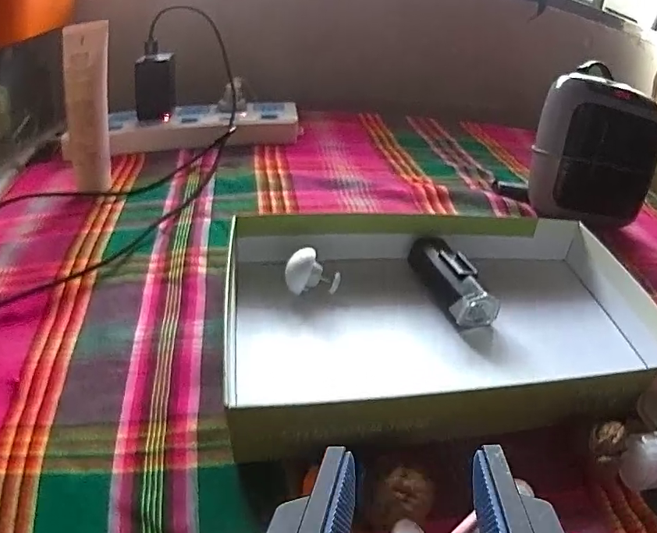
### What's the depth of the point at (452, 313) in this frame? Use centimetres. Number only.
25.9

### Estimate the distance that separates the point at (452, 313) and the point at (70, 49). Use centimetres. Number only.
35.6

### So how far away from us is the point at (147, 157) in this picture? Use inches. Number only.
18.0

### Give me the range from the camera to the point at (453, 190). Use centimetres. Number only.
40.7

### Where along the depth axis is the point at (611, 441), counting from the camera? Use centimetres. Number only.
16.8

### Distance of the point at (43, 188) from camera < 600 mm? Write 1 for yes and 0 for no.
1

